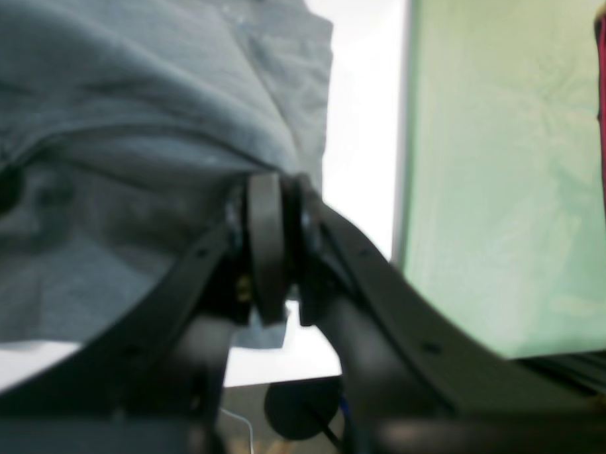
The spot at pixel (408, 248) sits 25.8 centimeters from the camera.
The spot at pixel (500, 329) is at a depth of 29.3 centimeters.
The range from the camera to the spot at pixel (491, 345) is 28.9 centimeters.
The z-distance from the camera to the spot at pixel (379, 322) is 6.5 centimeters.
